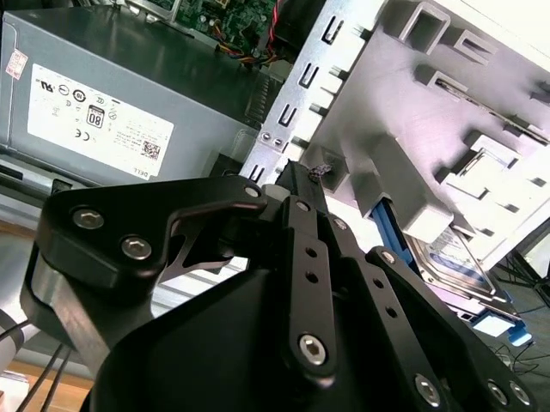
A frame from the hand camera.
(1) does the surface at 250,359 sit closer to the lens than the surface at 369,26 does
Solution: yep
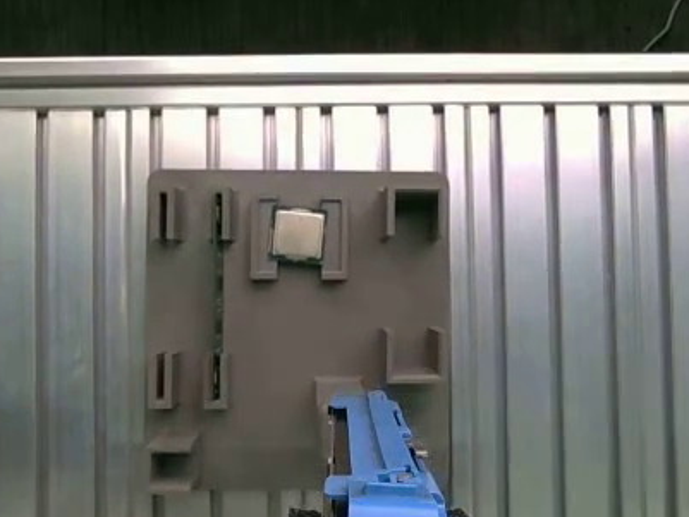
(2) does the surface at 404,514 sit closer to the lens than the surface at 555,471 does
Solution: yep
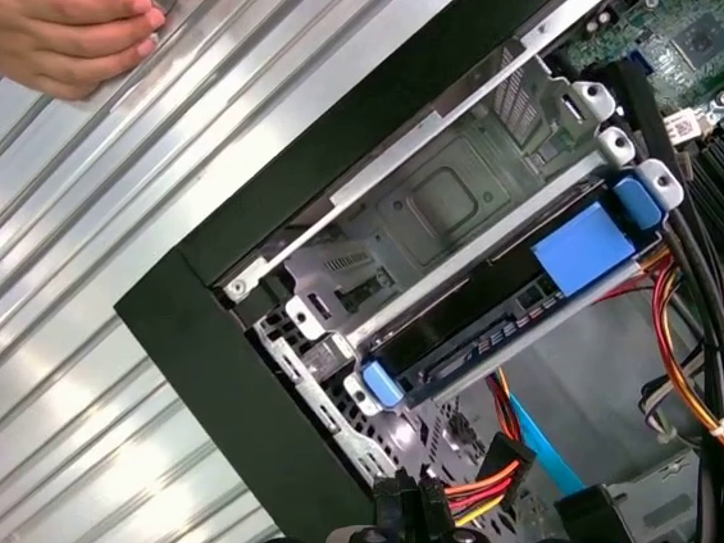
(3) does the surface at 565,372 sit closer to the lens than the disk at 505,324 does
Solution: nope
